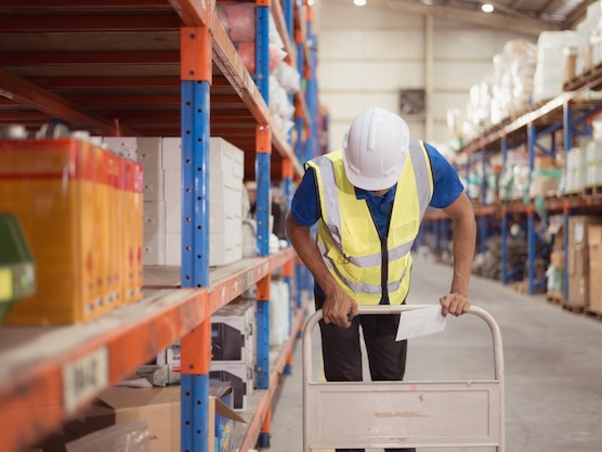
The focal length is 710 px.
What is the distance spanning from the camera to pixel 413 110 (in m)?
25.1

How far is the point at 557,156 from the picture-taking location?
12543mm

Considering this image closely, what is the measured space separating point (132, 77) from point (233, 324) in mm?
1332

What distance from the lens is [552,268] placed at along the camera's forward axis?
11.0 meters

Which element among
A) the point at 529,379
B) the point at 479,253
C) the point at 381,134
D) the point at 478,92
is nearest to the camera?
the point at 381,134

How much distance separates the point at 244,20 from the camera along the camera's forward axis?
14.2ft

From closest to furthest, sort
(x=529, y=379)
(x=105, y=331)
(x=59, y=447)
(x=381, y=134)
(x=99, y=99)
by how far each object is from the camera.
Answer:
(x=105, y=331) < (x=59, y=447) < (x=381, y=134) < (x=99, y=99) < (x=529, y=379)

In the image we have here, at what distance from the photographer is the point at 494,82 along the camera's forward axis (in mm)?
13559

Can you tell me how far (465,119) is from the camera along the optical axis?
17055mm

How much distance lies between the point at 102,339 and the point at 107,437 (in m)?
1.08

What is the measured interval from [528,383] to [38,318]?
504 centimetres

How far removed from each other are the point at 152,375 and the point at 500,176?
496 inches

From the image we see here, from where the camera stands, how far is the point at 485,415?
239cm

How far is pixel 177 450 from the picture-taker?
239 centimetres

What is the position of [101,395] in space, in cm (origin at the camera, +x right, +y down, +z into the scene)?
(-70, 59, 249)

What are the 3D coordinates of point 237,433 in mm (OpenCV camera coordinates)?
(-301, 984, 3371)

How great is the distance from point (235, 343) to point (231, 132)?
1.89 m

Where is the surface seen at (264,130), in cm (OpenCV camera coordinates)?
(-21, -56, 419)

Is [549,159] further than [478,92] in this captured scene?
No

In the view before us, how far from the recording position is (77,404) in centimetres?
100

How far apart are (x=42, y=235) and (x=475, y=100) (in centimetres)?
1489

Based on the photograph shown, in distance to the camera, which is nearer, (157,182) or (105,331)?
(105,331)
